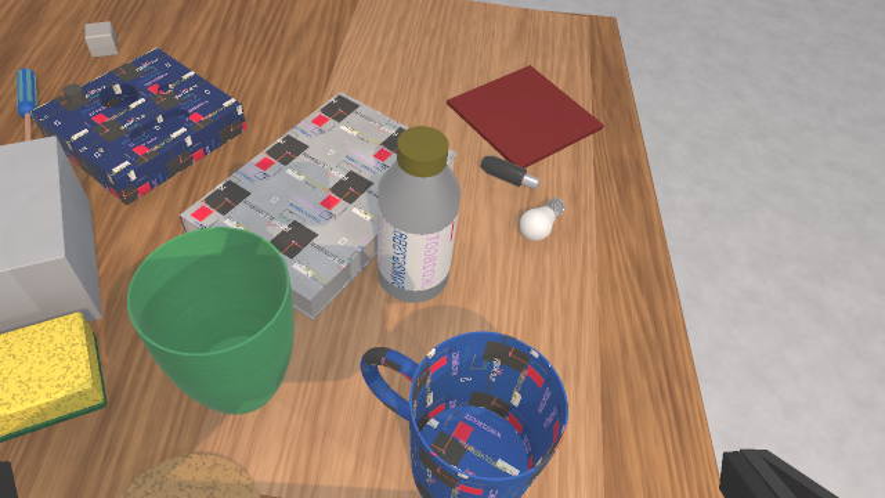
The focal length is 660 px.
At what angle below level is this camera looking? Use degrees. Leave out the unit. 52
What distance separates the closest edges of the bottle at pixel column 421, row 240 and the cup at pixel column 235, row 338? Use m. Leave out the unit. 0.074
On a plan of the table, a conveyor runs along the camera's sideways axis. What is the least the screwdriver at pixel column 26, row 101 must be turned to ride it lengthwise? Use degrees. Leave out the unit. 68
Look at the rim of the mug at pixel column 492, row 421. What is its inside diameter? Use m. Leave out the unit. 0.078
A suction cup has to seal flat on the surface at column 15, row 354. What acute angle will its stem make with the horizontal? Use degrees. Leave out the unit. 90
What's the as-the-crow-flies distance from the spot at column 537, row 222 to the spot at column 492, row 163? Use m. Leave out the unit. 0.074
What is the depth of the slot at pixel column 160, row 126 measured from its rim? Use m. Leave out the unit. 0.006
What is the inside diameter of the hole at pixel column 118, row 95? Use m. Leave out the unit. 0.031
